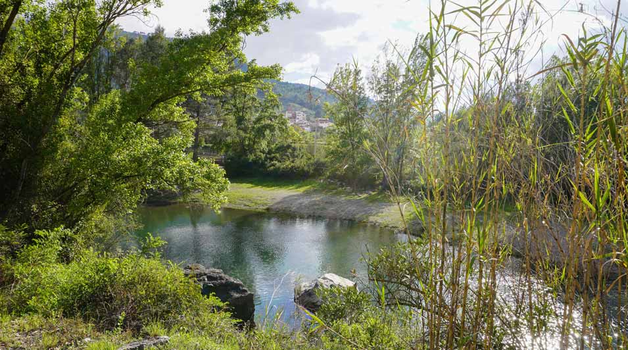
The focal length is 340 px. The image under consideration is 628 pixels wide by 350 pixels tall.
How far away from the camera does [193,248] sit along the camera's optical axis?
955 centimetres

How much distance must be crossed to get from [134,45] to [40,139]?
14403 millimetres

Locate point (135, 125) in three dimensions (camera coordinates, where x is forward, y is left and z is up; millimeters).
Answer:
(6672, 3491, 969)

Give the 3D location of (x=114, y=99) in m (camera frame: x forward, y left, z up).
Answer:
(7.41, 4.34, 1.63)

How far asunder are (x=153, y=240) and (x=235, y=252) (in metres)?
4.46

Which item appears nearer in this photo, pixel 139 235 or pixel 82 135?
pixel 82 135

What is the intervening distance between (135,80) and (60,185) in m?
3.00

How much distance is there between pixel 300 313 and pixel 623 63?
4.78 meters

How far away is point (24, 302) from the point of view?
11.3 ft

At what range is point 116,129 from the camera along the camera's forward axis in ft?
21.4

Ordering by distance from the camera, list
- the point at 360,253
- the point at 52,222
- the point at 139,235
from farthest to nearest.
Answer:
the point at 139,235 > the point at 360,253 > the point at 52,222

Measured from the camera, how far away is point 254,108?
24.3 metres

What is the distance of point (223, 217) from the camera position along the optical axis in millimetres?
13484

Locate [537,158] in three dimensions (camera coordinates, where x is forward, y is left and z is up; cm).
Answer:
(160, -105, 8)

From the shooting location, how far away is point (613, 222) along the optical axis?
1272mm

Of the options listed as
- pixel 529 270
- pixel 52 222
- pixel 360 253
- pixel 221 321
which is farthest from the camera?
pixel 360 253

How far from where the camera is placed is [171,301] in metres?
3.63

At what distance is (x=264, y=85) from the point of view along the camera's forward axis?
8414 mm

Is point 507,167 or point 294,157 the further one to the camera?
point 294,157

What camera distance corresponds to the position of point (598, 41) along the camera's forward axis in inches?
40.0

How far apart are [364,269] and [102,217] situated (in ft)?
18.7

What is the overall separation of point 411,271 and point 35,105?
21.1ft

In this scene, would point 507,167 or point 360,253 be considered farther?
point 360,253
